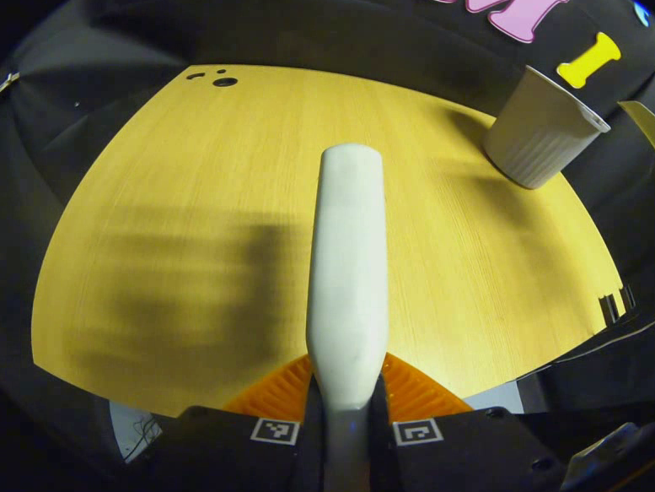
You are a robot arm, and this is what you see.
depth to the point at (494, 84) ... 47 cm
depth to the point at (281, 302) ... 23 cm
depth to the point at (171, 239) ... 23 cm
depth to the point at (525, 368) ... 21 cm
